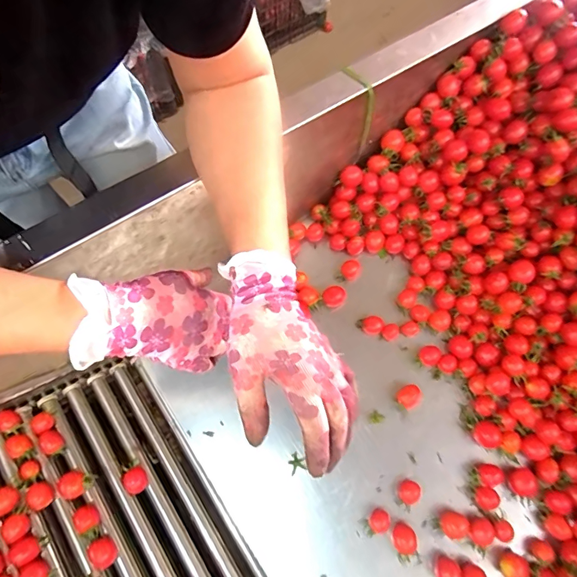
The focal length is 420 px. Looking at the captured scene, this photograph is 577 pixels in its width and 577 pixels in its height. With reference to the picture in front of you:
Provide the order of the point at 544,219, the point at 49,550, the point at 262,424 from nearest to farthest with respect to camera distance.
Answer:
the point at 262,424 → the point at 49,550 → the point at 544,219

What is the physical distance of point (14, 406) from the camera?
53.6 centimetres

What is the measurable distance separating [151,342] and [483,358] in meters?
0.410

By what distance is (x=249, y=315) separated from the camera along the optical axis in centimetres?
33.6

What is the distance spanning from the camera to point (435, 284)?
1.877 feet

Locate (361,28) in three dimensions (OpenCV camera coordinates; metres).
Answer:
(0.388, -1.388, 2.239)

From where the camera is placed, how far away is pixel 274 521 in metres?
0.513

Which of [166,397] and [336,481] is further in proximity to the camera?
[166,397]

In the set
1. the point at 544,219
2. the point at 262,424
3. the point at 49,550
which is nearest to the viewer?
the point at 262,424

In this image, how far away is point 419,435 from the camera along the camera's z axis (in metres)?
0.531

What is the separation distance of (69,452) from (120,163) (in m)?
0.384

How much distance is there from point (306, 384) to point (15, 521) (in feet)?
1.275

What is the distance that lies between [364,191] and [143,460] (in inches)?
18.38

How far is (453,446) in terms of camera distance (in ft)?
1.727

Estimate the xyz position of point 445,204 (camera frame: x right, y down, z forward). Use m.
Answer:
(0.210, -0.112, 0.560)

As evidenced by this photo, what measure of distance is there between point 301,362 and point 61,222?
0.262 metres

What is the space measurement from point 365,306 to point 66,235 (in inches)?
15.24

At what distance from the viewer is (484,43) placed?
20.42 inches

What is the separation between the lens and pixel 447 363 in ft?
1.779

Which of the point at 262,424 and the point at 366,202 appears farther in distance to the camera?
the point at 366,202

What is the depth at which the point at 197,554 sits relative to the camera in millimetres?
509

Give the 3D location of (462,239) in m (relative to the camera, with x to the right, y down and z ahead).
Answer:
(0.231, -0.065, 0.557)
